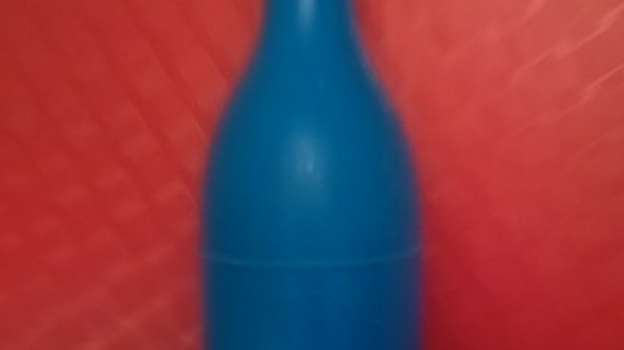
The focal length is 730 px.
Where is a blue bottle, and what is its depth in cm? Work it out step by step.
Location: (314, 340)
Opposite edges: (202, 236), (419, 236)
Apparent span = 419 - 202 = 217 px
Physical span: about 3.7 cm
Distance from the camera = focal length * physical span / apparent span = 730 * 3.7 / 217 = 12.4 cm
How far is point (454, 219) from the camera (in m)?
0.138
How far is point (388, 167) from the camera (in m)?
0.121
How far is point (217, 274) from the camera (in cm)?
12.2
